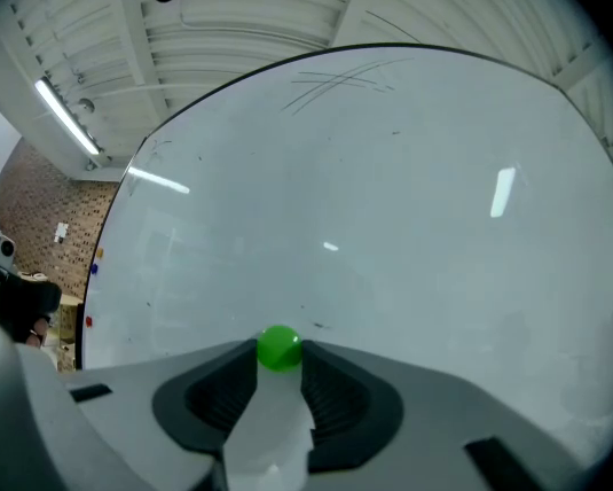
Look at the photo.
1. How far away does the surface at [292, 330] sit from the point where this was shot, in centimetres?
approximately 10.8 centimetres
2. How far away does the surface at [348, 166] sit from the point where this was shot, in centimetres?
approximately 13.8 centimetres
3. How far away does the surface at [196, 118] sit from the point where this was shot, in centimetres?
approximately 26.9 centimetres
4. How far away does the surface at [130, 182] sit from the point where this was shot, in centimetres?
approximately 29.2 centimetres
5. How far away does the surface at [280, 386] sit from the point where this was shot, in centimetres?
approximately 9.7 centimetres
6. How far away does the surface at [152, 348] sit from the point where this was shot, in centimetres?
approximately 12.8 centimetres
